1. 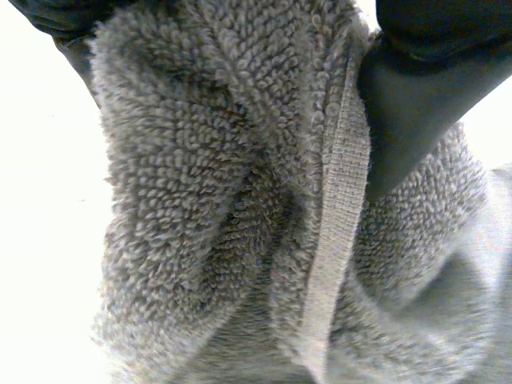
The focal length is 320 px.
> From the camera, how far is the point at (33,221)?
58.1 cm
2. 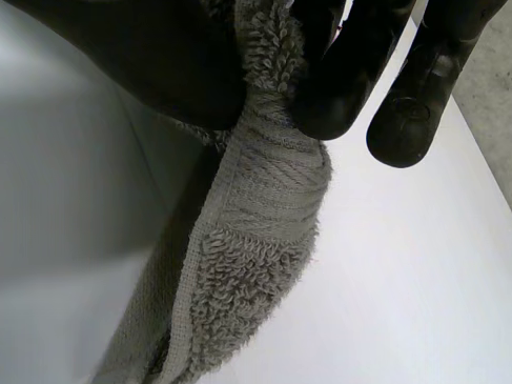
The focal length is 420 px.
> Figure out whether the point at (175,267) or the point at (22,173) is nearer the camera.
the point at (22,173)
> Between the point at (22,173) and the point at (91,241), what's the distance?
3.0 cm
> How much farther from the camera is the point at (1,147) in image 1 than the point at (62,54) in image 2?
39.2 cm
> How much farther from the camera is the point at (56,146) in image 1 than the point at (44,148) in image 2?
44.5 cm
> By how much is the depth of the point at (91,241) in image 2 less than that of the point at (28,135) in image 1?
42.4 cm
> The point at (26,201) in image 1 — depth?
57.2 cm
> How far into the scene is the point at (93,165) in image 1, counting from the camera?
61.3 cm
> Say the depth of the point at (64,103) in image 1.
57.7 cm
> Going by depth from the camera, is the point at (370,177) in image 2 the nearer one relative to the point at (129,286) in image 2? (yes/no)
no
